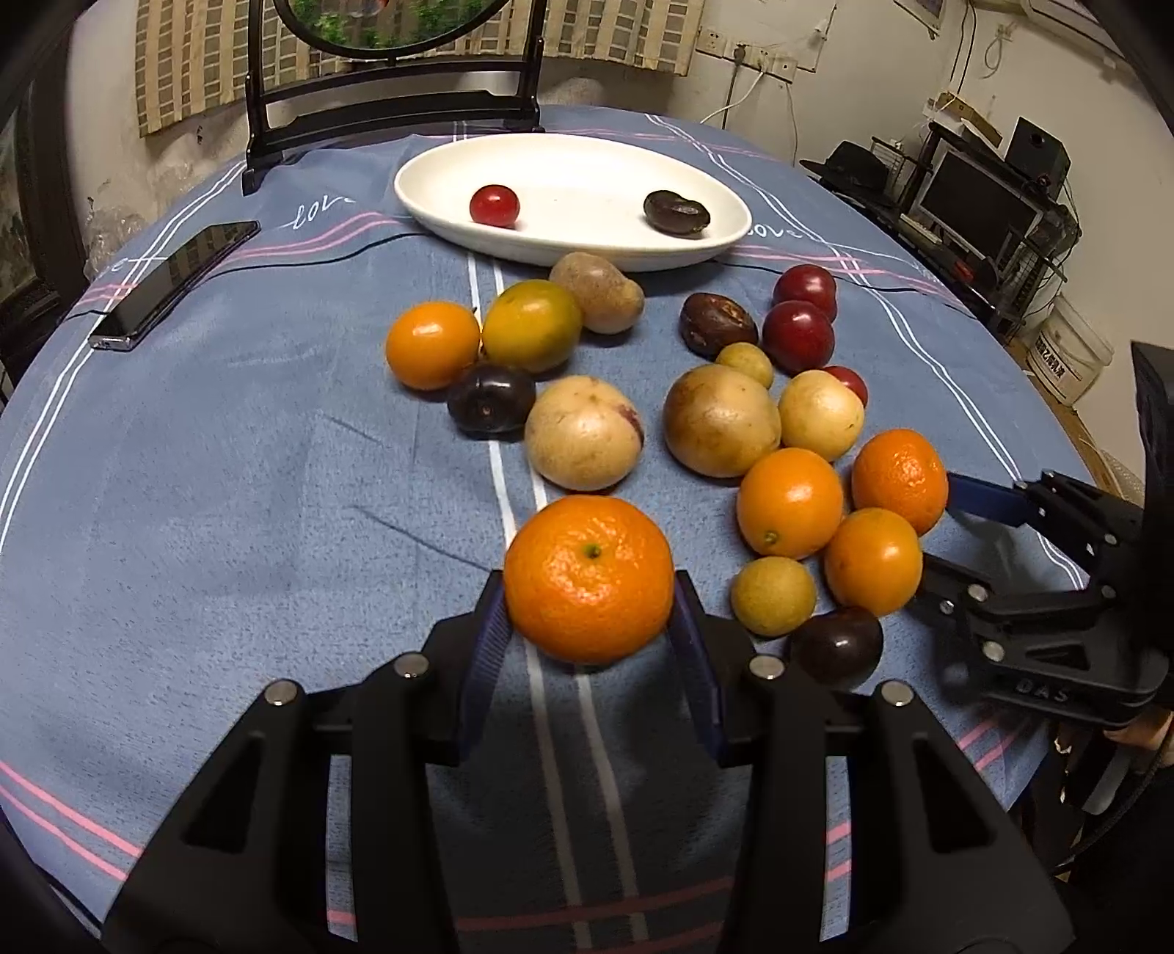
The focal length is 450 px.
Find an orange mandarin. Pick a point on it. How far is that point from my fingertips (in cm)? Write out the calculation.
Where the fingertips would meet: at (585, 583), depth ~ 13.1 cm
Orange mandarin: at (589, 578), depth ~ 9.8 cm
Ahead = object depth - fingertip depth = 9.8 - 13.1 = -3.3 cm
Right of the fingertips ~ 0.1 cm
Down from the fingertips ~ -1.0 cm
Straight-line distance = sqrt(ahead**2 + right**2 + down**2) = sqrt((-3.3)**2 + 0.1**2 + (-1.0)**2) = 3.4 cm
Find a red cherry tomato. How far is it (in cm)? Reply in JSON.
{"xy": [495, 204], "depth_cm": 23.3}
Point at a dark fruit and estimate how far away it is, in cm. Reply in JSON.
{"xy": [675, 213], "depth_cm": 26.8}
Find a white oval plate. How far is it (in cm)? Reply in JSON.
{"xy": [679, 171], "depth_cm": 32.8}
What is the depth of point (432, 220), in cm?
20.4
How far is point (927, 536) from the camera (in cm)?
16.3
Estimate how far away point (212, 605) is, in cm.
10.3
